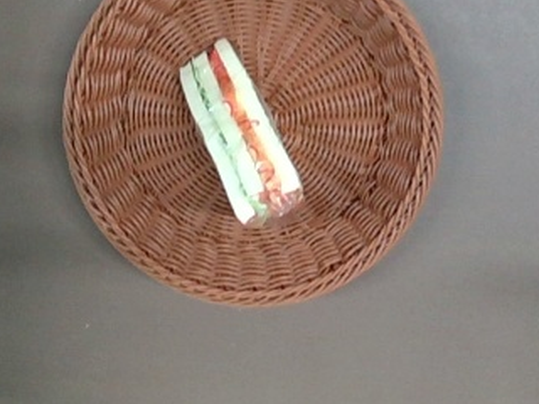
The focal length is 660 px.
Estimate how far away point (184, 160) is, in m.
0.556
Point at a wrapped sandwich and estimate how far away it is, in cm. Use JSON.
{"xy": [241, 133], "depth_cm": 46.5}
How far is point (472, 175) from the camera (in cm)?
56.7
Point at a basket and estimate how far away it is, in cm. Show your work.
Location: (373, 219)
Opposite edges: (63, 116), (443, 116)
Apparent size = 443 - 63 = 380 px
Actual size ≈ 29.4 cm
Distance = focal length × actual size / apparent size = 660 × 29.4 / 380 = 51.1 cm
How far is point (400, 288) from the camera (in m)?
0.589
